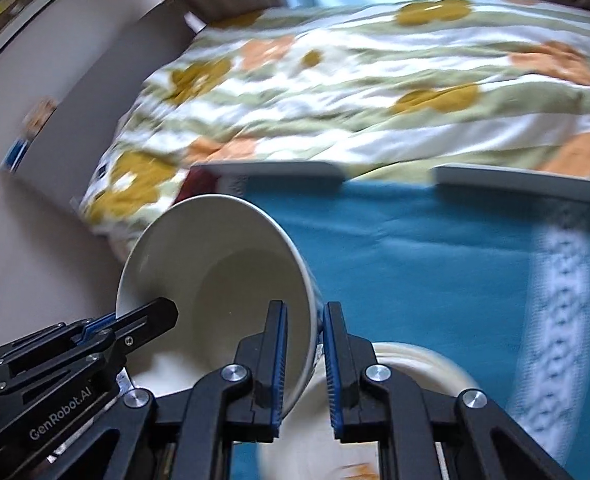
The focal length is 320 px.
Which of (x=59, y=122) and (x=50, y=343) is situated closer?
(x=50, y=343)

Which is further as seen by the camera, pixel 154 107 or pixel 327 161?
pixel 154 107

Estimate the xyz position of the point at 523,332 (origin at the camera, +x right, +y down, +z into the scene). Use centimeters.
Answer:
(20.4, 8.5, 22.3)

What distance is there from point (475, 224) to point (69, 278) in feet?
4.379

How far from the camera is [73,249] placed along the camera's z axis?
1.030m

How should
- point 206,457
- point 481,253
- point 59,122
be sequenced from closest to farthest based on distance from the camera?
point 206,457 < point 481,253 < point 59,122

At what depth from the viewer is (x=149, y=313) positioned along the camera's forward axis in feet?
0.501

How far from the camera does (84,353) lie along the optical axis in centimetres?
10.5

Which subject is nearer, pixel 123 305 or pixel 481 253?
pixel 123 305

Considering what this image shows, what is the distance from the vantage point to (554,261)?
0.231m

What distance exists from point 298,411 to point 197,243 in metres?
0.178

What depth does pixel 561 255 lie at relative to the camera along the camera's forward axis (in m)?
0.229

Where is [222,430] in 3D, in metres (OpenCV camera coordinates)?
(-0.016, 0.041, 0.059)

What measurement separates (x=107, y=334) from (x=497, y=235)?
1.076 feet

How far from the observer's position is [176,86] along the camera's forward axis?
1.048 m

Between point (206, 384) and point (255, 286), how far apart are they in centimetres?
9.3

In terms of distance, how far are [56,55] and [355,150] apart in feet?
4.082

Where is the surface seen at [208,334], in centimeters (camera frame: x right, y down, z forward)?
(-4.9, 5.4, 17.0)

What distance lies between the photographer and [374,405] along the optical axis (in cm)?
6.9

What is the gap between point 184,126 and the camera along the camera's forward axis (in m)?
0.930

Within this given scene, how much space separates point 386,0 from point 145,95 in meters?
1.065

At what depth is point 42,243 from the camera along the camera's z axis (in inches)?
36.26

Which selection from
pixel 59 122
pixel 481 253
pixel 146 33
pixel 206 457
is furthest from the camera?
pixel 146 33
